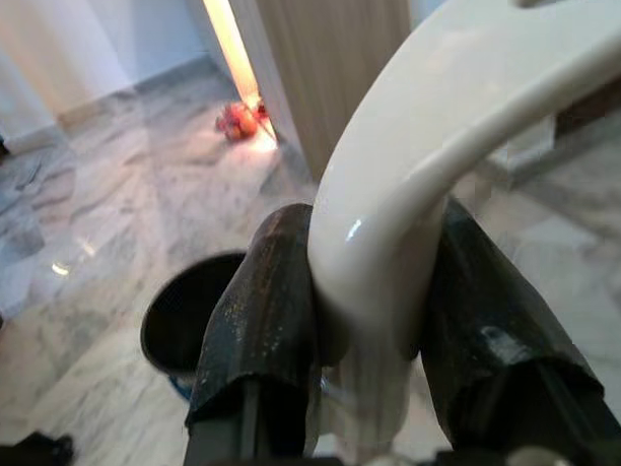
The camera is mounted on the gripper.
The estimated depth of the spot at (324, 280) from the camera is 0.06m.
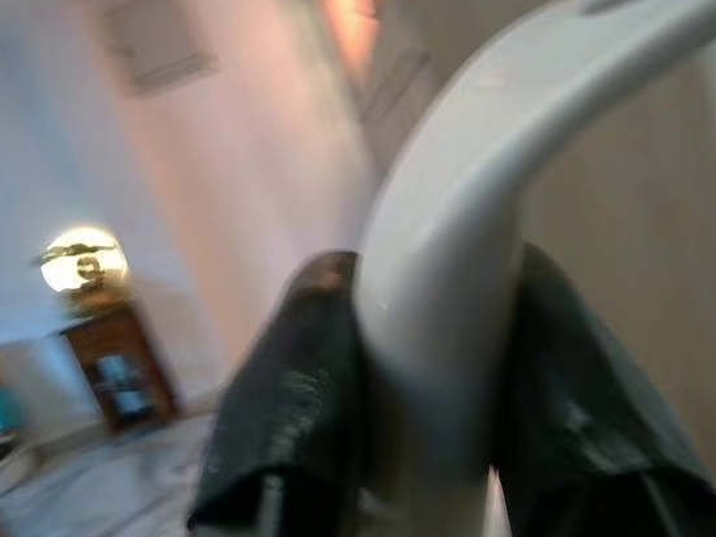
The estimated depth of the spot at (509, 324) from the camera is 0.07m.
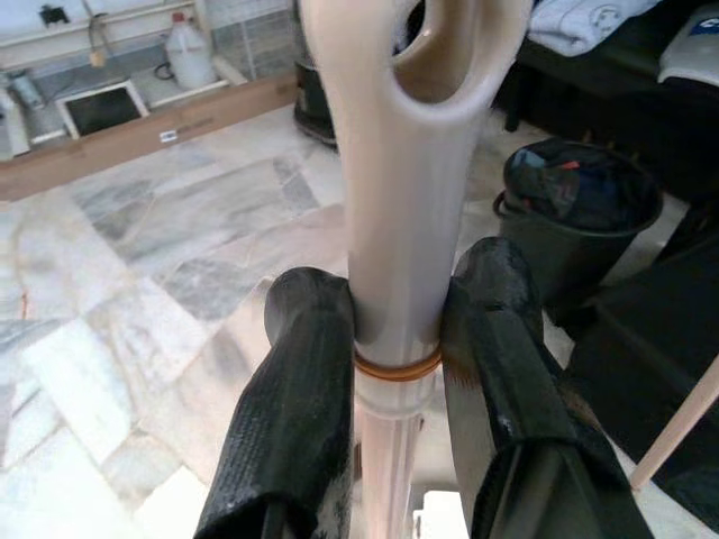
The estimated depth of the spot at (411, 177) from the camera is 0.07m.
